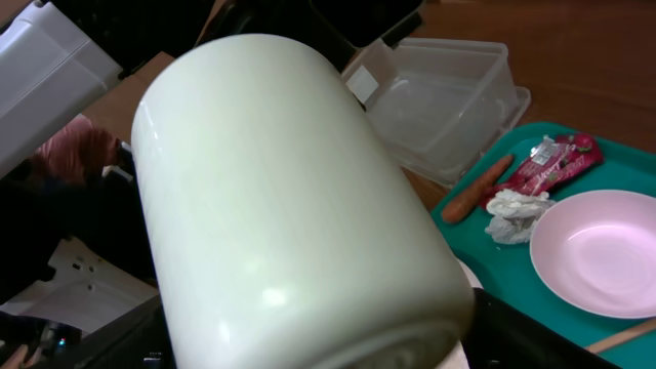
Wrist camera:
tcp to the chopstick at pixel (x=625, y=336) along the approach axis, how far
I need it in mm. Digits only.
135
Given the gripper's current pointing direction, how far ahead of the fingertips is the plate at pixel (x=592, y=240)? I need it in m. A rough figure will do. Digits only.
0.21
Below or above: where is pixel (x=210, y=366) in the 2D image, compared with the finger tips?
Below.
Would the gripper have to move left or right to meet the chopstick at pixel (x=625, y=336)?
right
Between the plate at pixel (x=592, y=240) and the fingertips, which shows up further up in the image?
The plate at pixel (x=592, y=240).
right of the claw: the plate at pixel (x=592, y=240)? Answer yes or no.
Yes.
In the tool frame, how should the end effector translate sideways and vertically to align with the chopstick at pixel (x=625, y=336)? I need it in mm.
259 right and 168 down
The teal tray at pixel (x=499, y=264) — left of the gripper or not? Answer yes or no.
No.
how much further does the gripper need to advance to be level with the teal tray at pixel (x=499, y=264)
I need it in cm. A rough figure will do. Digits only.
24
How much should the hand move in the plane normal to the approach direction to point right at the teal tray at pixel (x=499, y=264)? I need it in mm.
202 right and 176 down
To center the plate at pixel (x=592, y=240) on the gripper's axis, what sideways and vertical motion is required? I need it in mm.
266 right and 117 down
